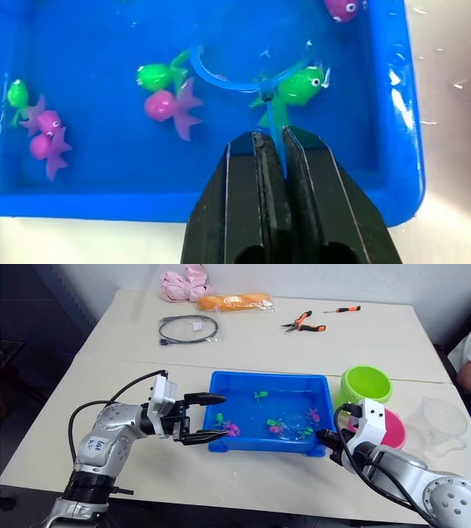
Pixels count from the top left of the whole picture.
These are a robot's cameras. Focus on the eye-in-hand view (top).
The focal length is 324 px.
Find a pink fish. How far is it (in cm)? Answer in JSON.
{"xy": [167, 107], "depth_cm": 18.3}
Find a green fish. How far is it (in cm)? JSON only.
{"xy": [301, 87], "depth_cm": 14.2}
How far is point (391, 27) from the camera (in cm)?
10.9
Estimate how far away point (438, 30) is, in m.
0.167
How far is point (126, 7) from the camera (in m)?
0.223
